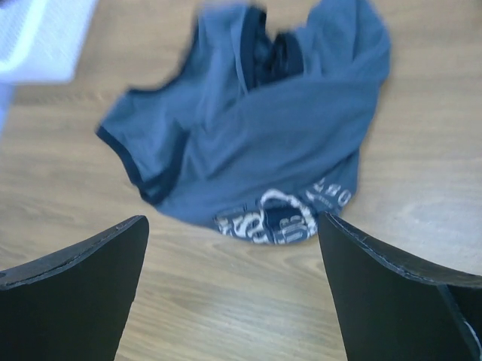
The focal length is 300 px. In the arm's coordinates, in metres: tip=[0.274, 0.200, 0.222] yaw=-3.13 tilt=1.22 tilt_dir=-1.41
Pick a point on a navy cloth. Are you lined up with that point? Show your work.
Navy cloth: pixel (242, 148)
Going straight down, the gripper lands at: (307, 251)
Gap right in the image ≈ -0.052 m
Gap up in the image ≈ 0.108 m
Image right, in the arm's axes = (cos(yaw), sin(yaw)) = (cos(-3.13), sin(-3.13)) = (-1.000, -0.012)
Image up, in the arm's axes = (-sin(yaw), cos(yaw)) = (0.012, -1.000)
Move = gap right · image right + gap up · image up = -0.052 · (-1.000, -0.012) + 0.108 · (0.012, -1.000) = (0.053, -0.107) m
Target = tip + move = (0.274, 0.200) + (0.053, -0.107) = (0.327, 0.093) m
Length of the move = √(0.053² + (-0.107)²) = 0.119 m
Lined up (within 0.02 m)? 0.119 ≥ 0.02, so no
